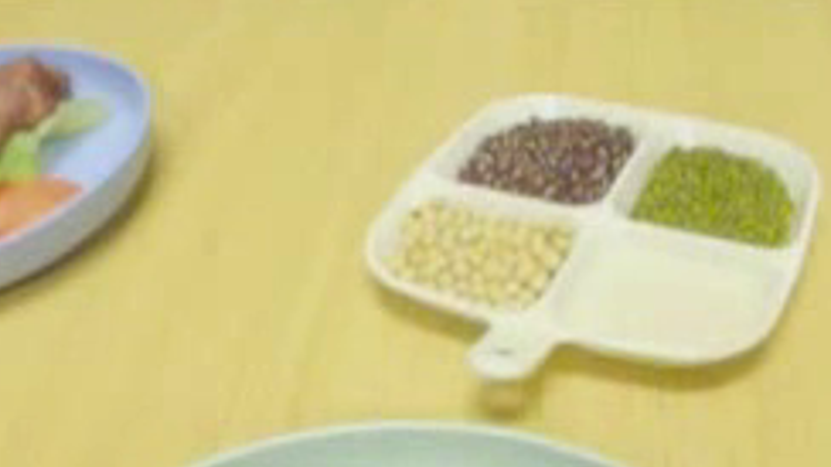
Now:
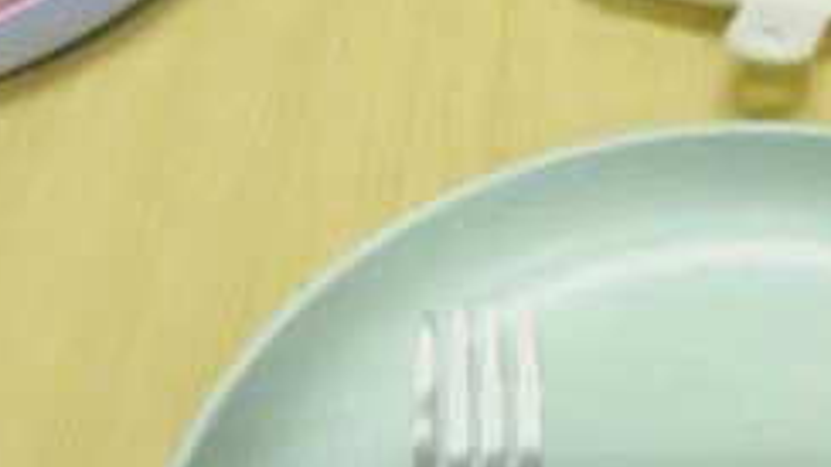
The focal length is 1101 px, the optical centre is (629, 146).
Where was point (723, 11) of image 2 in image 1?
[479, 331]
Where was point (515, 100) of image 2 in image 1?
[311, 386]
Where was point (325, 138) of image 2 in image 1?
[167, 398]
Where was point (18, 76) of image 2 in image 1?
out of view
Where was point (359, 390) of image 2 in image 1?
out of view
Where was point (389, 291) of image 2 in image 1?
out of view
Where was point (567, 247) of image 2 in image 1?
out of view
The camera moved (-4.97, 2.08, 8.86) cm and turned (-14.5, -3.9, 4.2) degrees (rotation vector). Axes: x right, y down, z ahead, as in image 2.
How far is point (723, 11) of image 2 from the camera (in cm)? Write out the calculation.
Match in image 1: (479, 331)
Lens distortion: too large to triangulate
Estimated depth ~ 30.9 cm
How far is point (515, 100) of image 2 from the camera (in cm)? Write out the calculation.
Match in image 1: (311, 386)
Lens distortion: too large to triangulate
Estimated depth ~ 28.2 cm
